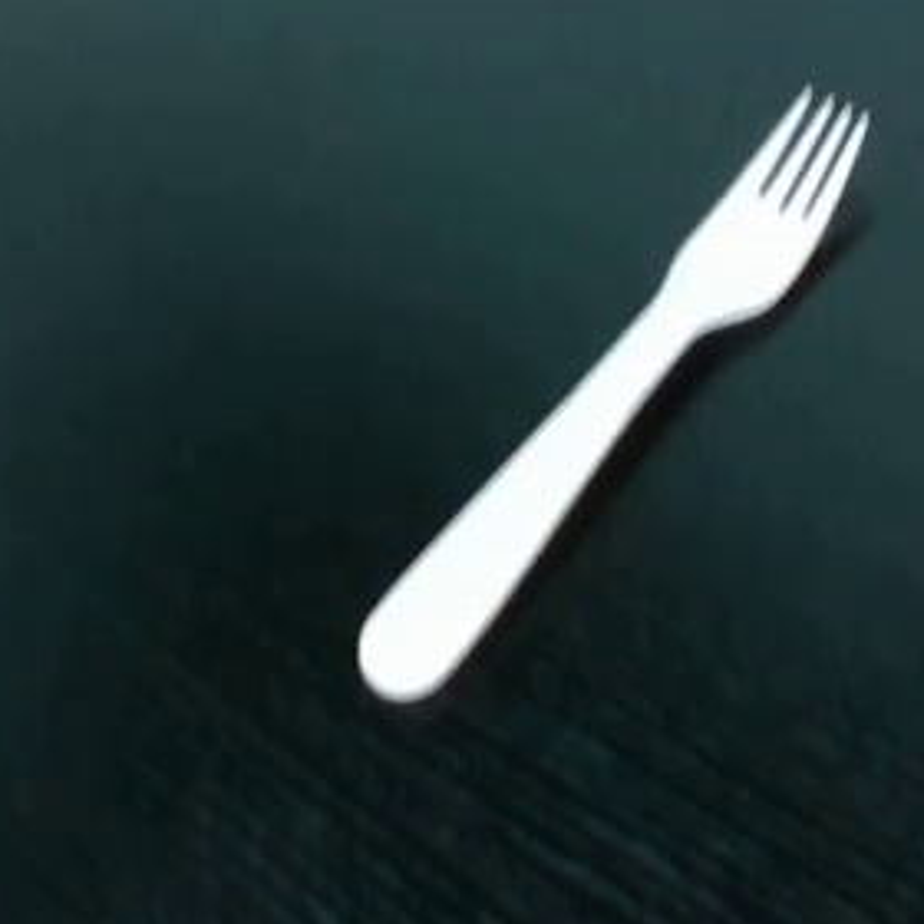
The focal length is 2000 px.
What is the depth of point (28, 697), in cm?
47.5
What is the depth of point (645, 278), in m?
0.46
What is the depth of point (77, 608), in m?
0.48
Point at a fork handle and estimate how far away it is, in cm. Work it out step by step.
Position in the image: (457, 582)
Edges: (373, 688), (681, 318)
Apparent size = sqrt((681 - 373)^2 + (688 - 318)^2) = 481 px
True size ≈ 10.7 cm
Distance from the camera = focal length * true size / apparent size = 2000 * 10.7 / 481 = 44.5 cm
